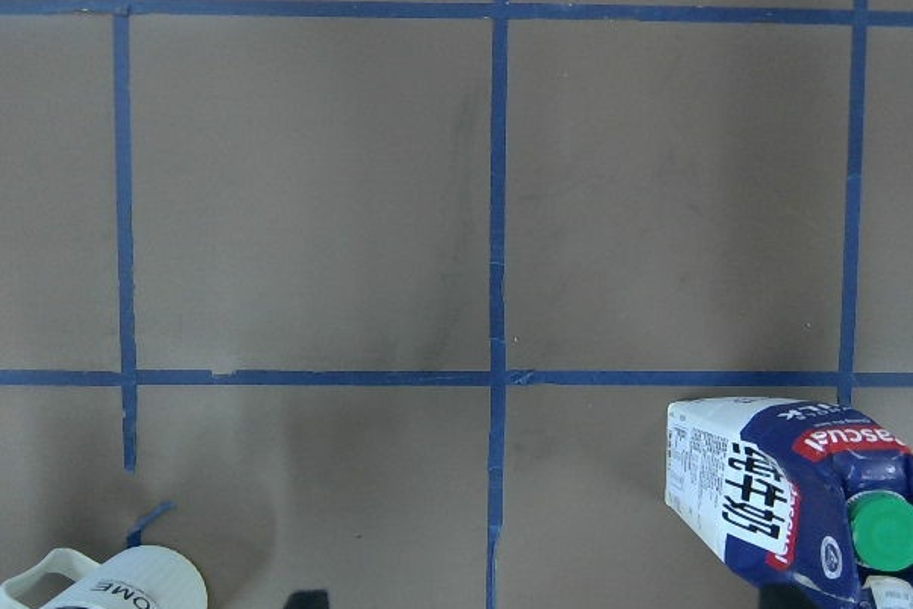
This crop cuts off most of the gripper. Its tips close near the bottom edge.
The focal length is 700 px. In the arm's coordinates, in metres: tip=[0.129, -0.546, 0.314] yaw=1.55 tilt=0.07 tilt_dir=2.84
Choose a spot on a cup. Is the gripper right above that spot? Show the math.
Cup: at (129, 603)
Going straight down, the gripper lands at: (498, 422)
Gap right in the picture: about -0.217 m
Gap up in the picture: about -0.092 m
Picture right, in the arm's axes = (cos(yaw), sin(yaw)) = (cos(1.55), sin(1.55)) = (0.021, 1.000)
Picture up, in the arm's axes = (-sin(yaw), cos(yaw)) = (-1.000, 0.021)
Move = gap right * picture right + gap up * picture up = -0.217 * (0.021, 1.000) + (-0.092) * (-1.000, 0.021) = (0.087, -0.219) m
Goal = tip + move = (0.129, -0.546) + (0.087, -0.219) = (0.216, -0.765) m
Distance to move = sqrt(0.087^2 + (-0.219)^2) = 0.236 m
Lined up (within 0.02 m)? 0.236 >= 0.02, so no
